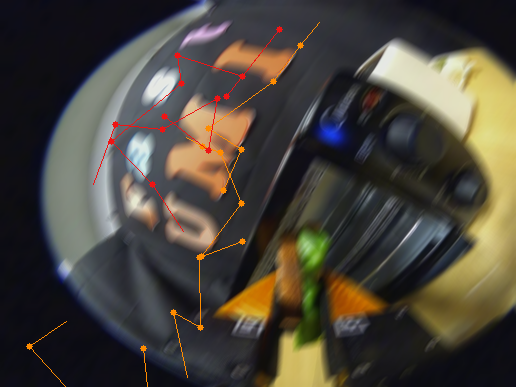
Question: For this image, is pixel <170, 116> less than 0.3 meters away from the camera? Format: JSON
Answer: {"answer": false}

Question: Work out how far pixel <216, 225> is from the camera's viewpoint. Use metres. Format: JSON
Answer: {"answer_m": 0.718}

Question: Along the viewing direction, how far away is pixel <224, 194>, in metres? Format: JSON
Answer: {"answer_m": 0.647}

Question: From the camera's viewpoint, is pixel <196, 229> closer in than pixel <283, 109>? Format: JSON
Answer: {"answer": false}

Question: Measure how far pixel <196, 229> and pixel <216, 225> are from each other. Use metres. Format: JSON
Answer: {"answer_m": 0.125}

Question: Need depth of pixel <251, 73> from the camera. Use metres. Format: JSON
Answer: {"answer_m": 0.459}

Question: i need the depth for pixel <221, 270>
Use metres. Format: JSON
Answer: {"answer_m": 0.838}

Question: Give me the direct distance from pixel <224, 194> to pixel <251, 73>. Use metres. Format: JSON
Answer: {"answer_m": 0.494}

